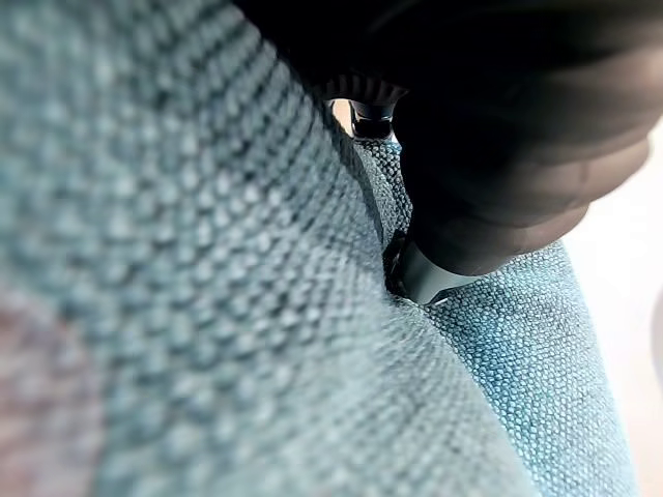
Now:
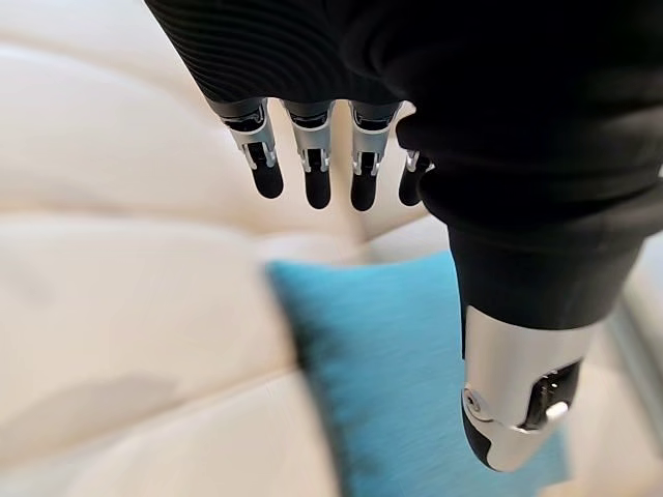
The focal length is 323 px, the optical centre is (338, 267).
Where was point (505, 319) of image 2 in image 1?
on the gripper
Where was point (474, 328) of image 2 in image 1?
on the gripper
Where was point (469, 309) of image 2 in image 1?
on the gripper
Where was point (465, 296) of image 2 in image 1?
on the gripper
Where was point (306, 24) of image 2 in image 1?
moved
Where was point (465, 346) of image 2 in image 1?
on the gripper
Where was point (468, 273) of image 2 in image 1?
on the gripper
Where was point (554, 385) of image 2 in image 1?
on the gripper
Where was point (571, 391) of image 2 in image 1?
on the gripper
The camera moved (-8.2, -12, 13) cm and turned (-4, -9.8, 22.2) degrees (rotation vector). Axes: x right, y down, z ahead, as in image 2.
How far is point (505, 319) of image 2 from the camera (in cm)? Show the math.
In image 1: it moves with the camera, so can't triangulate
Depth by eye ≈ 6.2 cm
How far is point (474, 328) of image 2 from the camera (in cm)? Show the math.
In image 1: it moves with the camera, so can't triangulate
Depth by eye ≈ 7.0 cm
